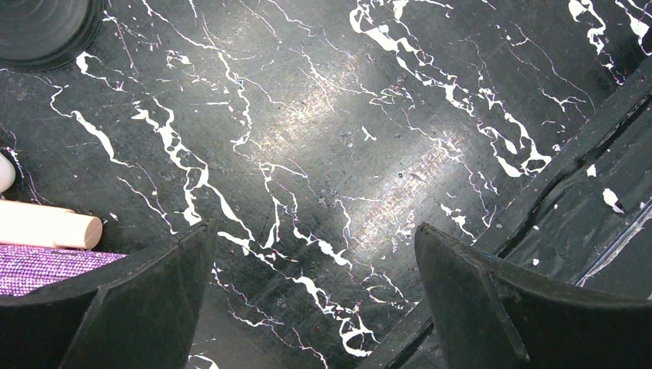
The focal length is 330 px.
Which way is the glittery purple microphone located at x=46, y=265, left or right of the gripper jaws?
left
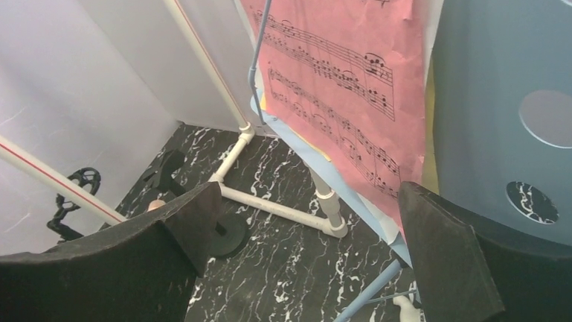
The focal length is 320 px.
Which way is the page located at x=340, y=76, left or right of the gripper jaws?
right
